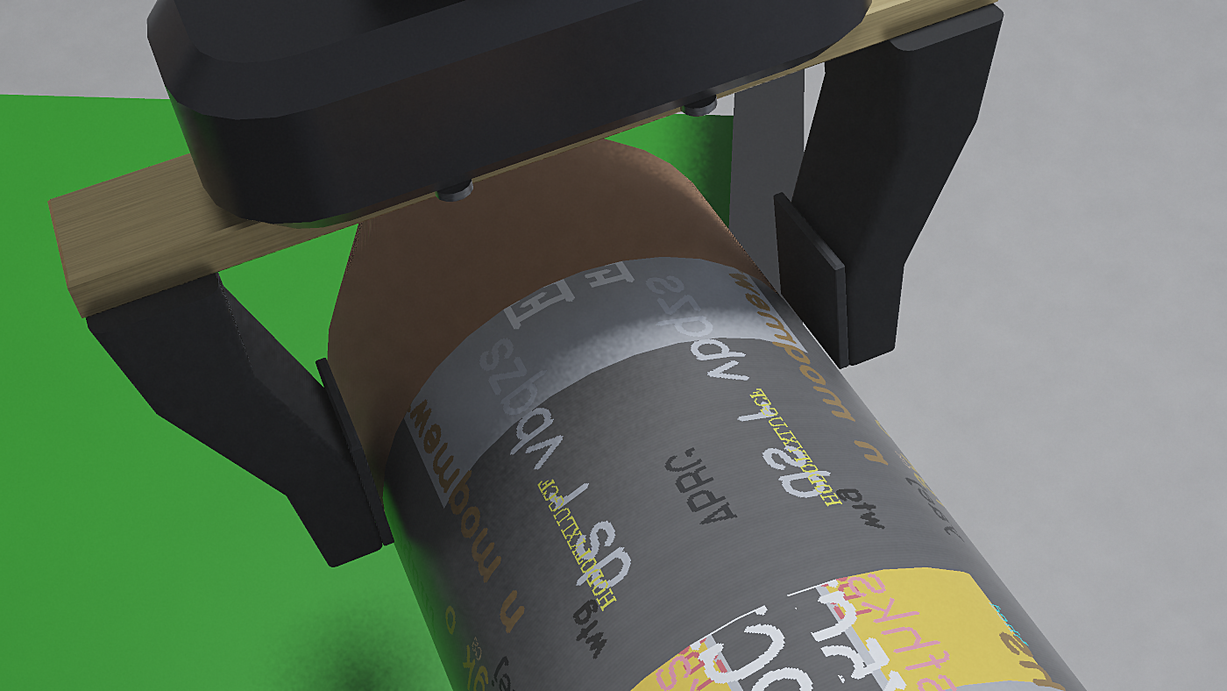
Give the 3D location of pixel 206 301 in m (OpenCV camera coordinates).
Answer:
(-0.051, -0.006, 0.202)

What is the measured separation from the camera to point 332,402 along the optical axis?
9.40 inches

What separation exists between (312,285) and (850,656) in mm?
522

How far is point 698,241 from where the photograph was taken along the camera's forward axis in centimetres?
25.4

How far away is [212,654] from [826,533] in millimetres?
429

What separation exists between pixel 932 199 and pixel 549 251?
0.192 ft

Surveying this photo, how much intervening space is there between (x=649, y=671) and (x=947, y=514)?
54 mm

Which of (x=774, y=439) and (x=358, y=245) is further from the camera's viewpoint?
(x=358, y=245)

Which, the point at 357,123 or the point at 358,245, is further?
the point at 358,245

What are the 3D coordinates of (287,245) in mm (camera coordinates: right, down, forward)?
(-42, -13, 206)

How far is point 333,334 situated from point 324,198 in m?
0.084

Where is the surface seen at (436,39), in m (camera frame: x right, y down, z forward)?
(-0.021, -0.035, 0.186)

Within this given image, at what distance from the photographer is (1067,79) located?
6.446ft

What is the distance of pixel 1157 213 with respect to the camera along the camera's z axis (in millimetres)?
1839

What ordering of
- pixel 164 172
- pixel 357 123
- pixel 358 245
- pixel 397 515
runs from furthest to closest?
pixel 358 245 > pixel 397 515 > pixel 164 172 > pixel 357 123

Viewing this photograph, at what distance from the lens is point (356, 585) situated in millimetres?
597

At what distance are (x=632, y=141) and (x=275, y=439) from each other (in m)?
0.511

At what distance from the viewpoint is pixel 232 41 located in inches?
7.36

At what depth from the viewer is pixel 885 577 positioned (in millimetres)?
195

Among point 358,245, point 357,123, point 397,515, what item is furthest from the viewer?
point 358,245

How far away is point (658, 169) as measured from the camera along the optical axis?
10.74 inches

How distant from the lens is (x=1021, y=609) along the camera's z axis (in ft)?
0.685
